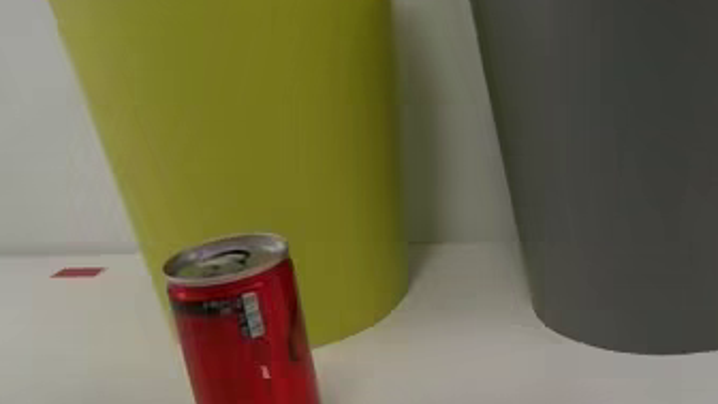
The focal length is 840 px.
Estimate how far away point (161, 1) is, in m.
0.40
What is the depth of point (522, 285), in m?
0.54
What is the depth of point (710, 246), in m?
0.41
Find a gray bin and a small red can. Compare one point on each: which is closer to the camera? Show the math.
Gray bin: pixel (661, 101), depth ≈ 38.0 cm
Small red can: pixel (240, 319), depth ≈ 32.7 cm
Compare the depths: 32.7 < 38.0
Answer: small red can
